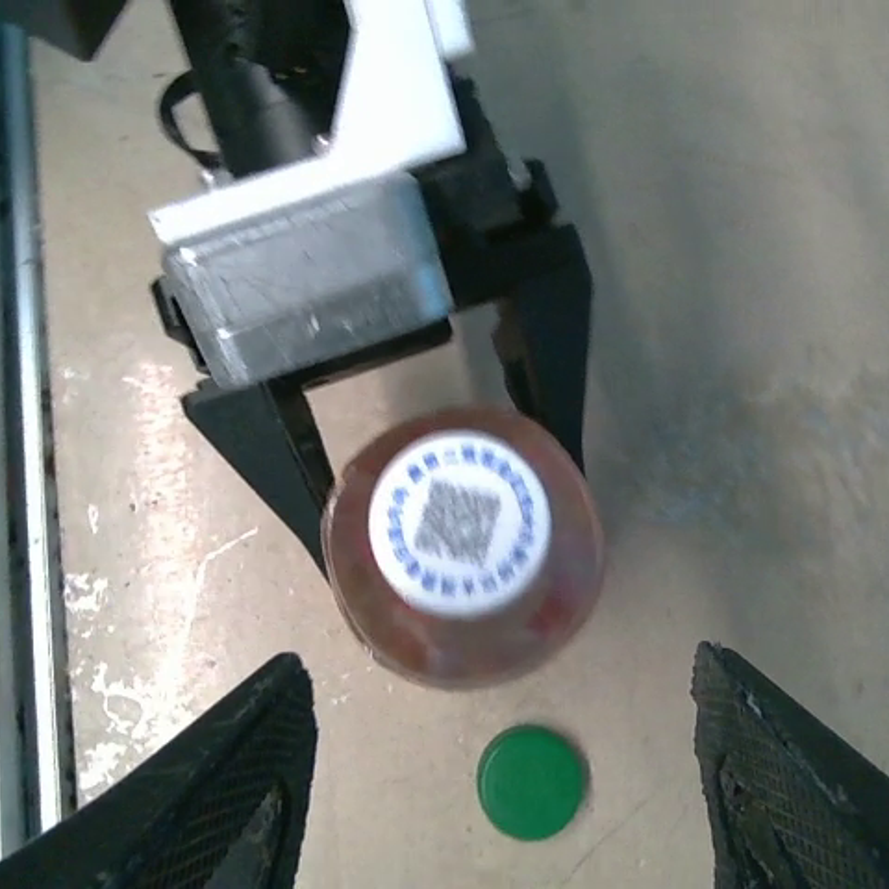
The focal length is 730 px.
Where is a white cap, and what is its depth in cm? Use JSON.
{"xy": [458, 508], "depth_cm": 11.9}
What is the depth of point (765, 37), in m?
0.361
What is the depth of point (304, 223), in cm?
11.2
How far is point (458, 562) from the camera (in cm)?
11.7
